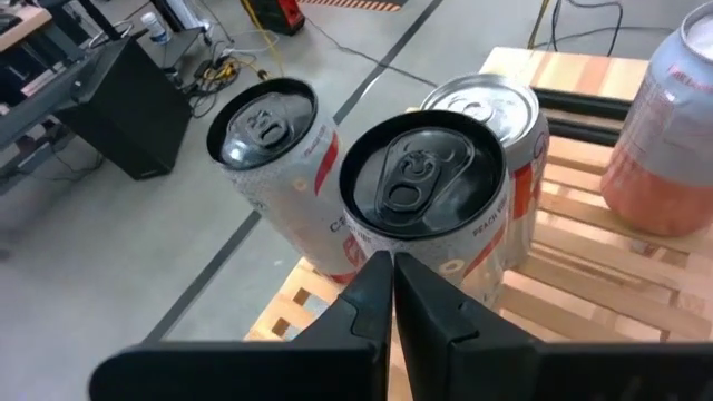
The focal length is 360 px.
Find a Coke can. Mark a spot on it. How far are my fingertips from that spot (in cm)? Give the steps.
Where the fingertips would meet: at (393, 267), depth ≈ 11.0 cm
Coke can: at (275, 150), depth ≈ 14.7 cm
Ahead = object depth - fingertip depth = 14.7 - 11.0 = 3.7 cm
Right of the fingertips ≈ -4.4 cm
Down from the fingertips ≈ -4.1 cm
Total distance = √(ahead² + right² + down²) = √(3.7² + (-4.4)² + (-4.1)²) = 7.1 cm
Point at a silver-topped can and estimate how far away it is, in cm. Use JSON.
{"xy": [486, 96], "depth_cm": 17.0}
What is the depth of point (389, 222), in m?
0.115
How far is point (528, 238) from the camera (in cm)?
22.3
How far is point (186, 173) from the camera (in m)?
2.087
